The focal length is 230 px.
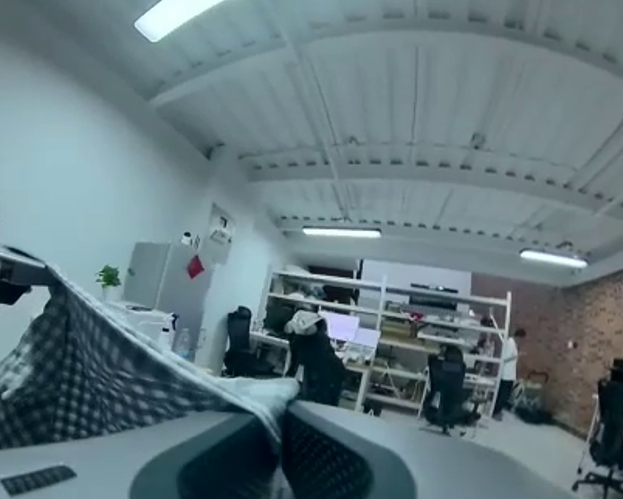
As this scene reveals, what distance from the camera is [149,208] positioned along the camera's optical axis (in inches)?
71.24

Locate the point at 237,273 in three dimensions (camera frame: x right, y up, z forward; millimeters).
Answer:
(-938, -296, 2867)

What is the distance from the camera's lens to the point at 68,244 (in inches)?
44.92

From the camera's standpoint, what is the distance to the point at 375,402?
2922mm

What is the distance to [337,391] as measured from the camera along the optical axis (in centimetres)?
197.1

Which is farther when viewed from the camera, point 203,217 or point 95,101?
point 203,217

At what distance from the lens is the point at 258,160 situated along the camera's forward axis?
279.9 centimetres

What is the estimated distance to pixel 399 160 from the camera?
240.6 cm

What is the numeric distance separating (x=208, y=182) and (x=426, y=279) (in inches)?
200.92

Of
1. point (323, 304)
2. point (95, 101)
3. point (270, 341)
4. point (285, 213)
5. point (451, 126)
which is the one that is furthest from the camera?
point (285, 213)

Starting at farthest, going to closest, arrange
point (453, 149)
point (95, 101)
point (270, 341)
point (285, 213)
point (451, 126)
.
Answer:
1. point (285, 213)
2. point (270, 341)
3. point (453, 149)
4. point (451, 126)
5. point (95, 101)

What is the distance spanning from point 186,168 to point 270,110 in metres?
1.021

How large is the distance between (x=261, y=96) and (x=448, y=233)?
3246mm

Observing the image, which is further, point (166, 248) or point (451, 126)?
point (451, 126)

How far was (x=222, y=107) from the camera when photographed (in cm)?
202.0

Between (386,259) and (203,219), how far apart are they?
10.217ft

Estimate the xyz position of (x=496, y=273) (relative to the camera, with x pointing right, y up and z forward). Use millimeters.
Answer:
(3200, -305, 3547)

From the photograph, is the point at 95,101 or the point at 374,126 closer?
the point at 95,101

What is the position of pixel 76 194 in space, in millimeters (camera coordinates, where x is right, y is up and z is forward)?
(-1641, 472, 1188)

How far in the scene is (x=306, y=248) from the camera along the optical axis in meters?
4.609

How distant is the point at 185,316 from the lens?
1.627m

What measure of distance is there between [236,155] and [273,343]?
2575mm

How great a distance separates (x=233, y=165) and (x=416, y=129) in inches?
77.83
